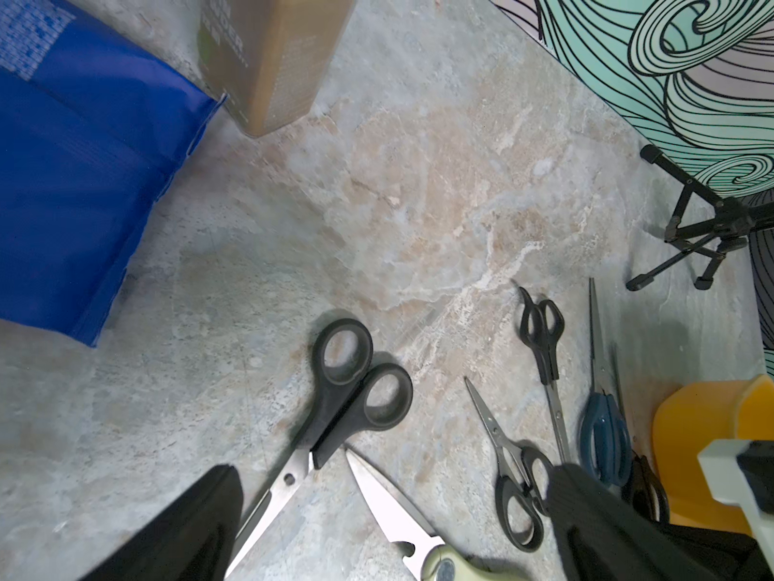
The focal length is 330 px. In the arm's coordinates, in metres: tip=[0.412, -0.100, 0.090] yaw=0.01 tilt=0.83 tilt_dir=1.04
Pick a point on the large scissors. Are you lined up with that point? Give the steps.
Large scissors: at (341, 412)
Spot straight below the gripper: (319, 437)
Offset right in the image: about 0.012 m
Offset up in the image: about 0.010 m
Image right, in the arm's axes = (cos(yaw), sin(yaw)) = (cos(0.01), sin(0.01)) = (1.000, 0.010)
Image up, in the arm's axes = (-sin(yaw), cos(yaw)) = (-0.010, 1.000)
Move = offset right * image right + offset up * image up = 0.012 * (1.000, 0.010) + 0.010 * (-0.010, 1.000) = (0.012, 0.010) m
Target = tip + move = (0.412, -0.100) + (0.012, 0.010) = (0.424, -0.090) m
Distance to move = sqrt(0.012^2 + 0.010^2) = 0.016 m
Lined up (within 0.02 m)? 0.016 < 0.02, so yes
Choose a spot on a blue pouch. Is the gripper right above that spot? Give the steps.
Blue pouch: at (70, 122)
Spot straight below the gripper: (319, 437)
Offset right in the image: about -0.102 m
Offset up in the image: about 0.111 m
Image right, in the arm's axes = (cos(yaw), sin(yaw)) = (cos(0.01), sin(0.01)) = (1.000, 0.010)
Image up, in the arm's axes = (-sin(yaw), cos(yaw)) = (-0.010, 1.000)
Move = offset right * image right + offset up * image up = -0.102 * (1.000, 0.010) + 0.111 * (-0.010, 1.000) = (-0.103, 0.110) m
Target = tip + move = (0.412, -0.100) + (-0.103, 0.110) = (0.309, 0.010) m
Distance to move = sqrt((-0.103)^2 + 0.110^2) = 0.151 m
Lined up (within 0.02 m)? 0.151 >= 0.02, so no
